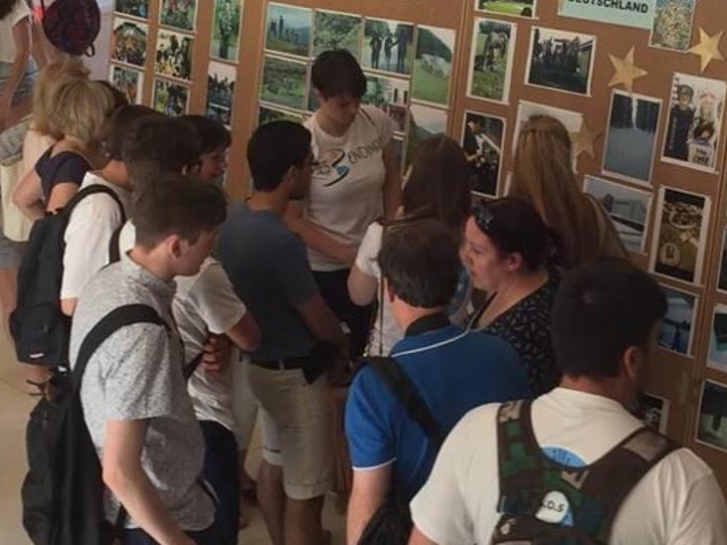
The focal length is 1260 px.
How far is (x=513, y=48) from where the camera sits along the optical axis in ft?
13.1

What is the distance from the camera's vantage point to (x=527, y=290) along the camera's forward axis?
2.91 metres

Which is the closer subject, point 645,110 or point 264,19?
point 645,110

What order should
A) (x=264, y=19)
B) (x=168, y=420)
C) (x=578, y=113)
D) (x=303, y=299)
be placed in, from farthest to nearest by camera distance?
(x=264, y=19)
(x=578, y=113)
(x=303, y=299)
(x=168, y=420)

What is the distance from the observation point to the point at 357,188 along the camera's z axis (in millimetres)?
3989

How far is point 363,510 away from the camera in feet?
7.99

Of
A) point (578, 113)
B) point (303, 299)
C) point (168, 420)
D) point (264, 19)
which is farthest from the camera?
point (264, 19)

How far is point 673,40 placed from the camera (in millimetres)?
3617

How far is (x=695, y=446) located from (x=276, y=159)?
1.69 m

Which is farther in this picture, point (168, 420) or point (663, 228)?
point (663, 228)

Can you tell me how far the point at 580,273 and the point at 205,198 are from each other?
0.93 meters

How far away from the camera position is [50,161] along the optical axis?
12.6 ft

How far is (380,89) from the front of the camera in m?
4.43

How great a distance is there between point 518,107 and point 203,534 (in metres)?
1.81

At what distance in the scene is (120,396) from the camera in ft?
8.10

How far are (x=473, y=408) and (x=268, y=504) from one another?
1.48 m

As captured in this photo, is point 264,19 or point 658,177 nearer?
point 658,177

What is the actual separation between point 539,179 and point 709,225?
2.05ft

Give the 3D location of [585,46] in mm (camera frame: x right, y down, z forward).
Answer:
(678, -692, 3817)

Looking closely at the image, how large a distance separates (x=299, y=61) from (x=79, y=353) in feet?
7.69

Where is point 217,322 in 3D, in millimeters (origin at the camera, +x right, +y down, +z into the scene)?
(-344, 118, 2982)

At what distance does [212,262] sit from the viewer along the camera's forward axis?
9.77 feet

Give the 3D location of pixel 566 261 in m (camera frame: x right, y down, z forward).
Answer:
(0.53, -0.03, 3.28)
